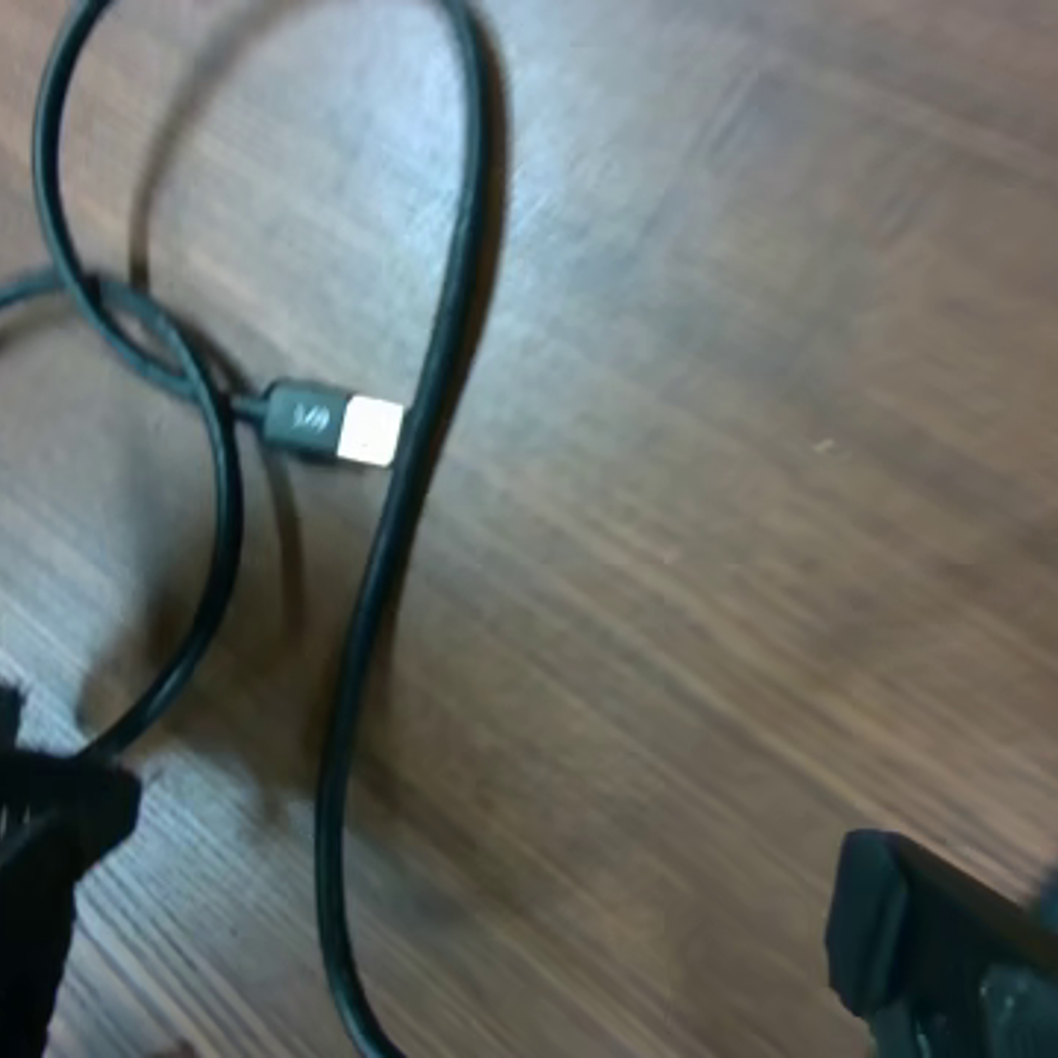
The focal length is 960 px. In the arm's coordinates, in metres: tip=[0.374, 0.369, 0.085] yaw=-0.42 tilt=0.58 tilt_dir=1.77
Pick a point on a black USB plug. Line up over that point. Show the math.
Black USB plug: at (330, 424)
Where the gripper would land: (639, 727)
Error right in the picture ≈ -0.065 m
Error up in the picture ≈ 0.060 m
Picture right, in the arm's axes = (cos(yaw), sin(yaw)) = (cos(-0.42), sin(-0.42)) = (0.913, -0.408)
Picture up, in the arm's axes = (-sin(yaw), cos(yaw)) = (0.408, 0.913)
Move = error right × picture right + error up × picture up = -0.065 × (0.913, -0.408) + 0.060 × (0.408, 0.913) = (-0.035, 0.081) m
Goal = tip + move = (0.374, 0.369) + (-0.035, 0.081) = (0.339, 0.450) m
Length of the move = √((-0.035)² + 0.081²) = 0.088 m
Lined up before the move (within 0.02 m)? 0.088 ≥ 0.02, so no
